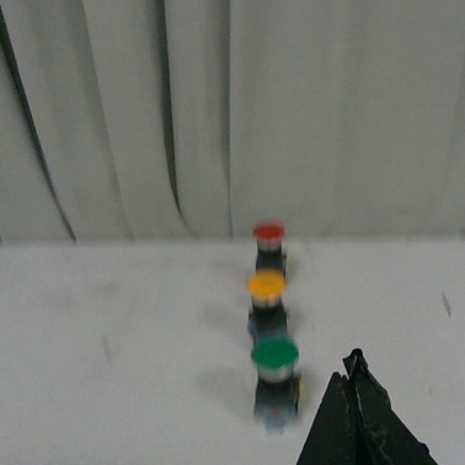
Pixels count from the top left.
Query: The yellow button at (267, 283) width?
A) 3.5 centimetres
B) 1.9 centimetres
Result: A
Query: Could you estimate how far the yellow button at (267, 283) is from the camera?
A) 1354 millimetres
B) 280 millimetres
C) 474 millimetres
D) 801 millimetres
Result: C
